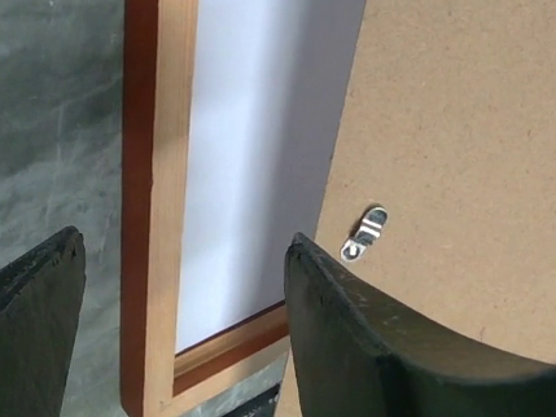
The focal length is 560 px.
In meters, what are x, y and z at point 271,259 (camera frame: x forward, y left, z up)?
(0.278, 0.004, -0.025)

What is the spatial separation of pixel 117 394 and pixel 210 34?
0.157 metres

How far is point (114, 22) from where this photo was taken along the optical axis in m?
0.165

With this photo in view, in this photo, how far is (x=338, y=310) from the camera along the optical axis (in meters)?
0.094

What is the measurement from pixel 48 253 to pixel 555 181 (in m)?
0.154

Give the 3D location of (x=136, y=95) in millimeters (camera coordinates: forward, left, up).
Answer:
(172, 45, 36)

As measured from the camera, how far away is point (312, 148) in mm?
264

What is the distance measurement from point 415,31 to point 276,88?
2.95 inches

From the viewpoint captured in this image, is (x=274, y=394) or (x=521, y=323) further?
(x=274, y=394)

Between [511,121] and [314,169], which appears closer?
[511,121]

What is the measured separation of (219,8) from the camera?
19.2cm

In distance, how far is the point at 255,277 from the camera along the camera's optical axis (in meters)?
0.274

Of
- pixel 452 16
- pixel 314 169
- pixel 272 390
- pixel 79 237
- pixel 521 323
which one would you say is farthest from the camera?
pixel 272 390

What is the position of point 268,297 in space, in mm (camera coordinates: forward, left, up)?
(290, 6, -45)

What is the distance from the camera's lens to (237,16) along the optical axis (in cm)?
19.9

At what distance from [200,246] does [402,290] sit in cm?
8.3

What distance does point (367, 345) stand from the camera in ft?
0.259

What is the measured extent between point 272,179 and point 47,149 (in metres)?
0.110

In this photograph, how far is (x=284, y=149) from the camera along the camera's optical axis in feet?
0.818

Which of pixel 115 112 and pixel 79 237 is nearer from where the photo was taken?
pixel 79 237

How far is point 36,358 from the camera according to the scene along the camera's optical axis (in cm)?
10.2

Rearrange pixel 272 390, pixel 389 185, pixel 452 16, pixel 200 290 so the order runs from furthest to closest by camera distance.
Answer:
pixel 272 390 > pixel 200 290 > pixel 389 185 > pixel 452 16
